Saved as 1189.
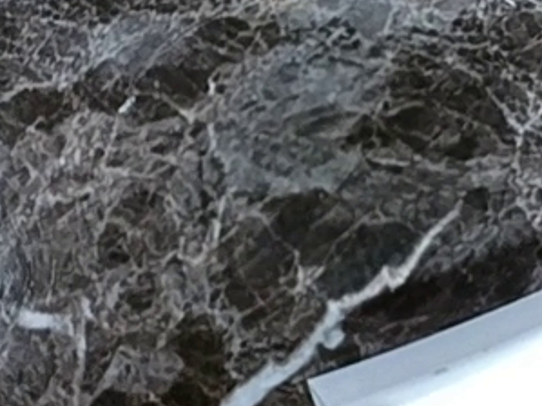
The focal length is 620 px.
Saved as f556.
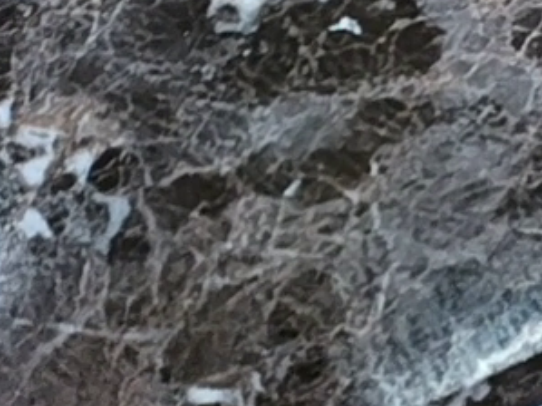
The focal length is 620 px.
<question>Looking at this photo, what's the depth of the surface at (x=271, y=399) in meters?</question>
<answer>0.125</answer>
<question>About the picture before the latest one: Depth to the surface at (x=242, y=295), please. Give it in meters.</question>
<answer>0.122</answer>
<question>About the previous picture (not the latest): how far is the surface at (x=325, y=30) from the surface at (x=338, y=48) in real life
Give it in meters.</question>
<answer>0.005</answer>
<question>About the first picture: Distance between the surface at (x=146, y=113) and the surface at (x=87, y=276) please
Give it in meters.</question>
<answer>0.034</answer>
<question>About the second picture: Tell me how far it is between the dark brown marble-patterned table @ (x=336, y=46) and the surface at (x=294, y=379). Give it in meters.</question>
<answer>0.069</answer>
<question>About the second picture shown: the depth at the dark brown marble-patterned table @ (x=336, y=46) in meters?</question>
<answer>0.125</answer>
